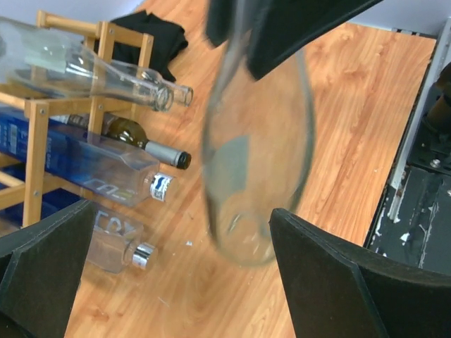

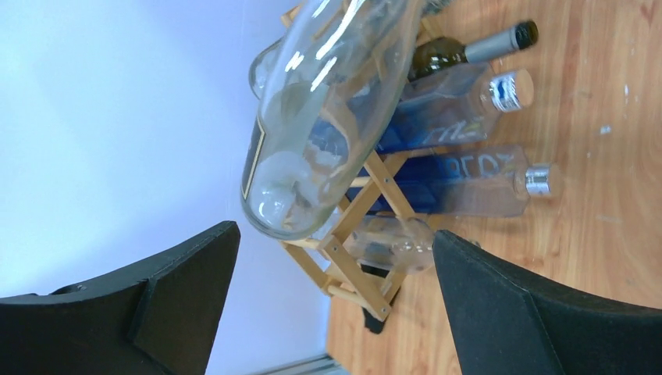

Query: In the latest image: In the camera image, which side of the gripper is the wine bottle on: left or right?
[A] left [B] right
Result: B
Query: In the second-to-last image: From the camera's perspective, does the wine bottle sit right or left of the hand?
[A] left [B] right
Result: A
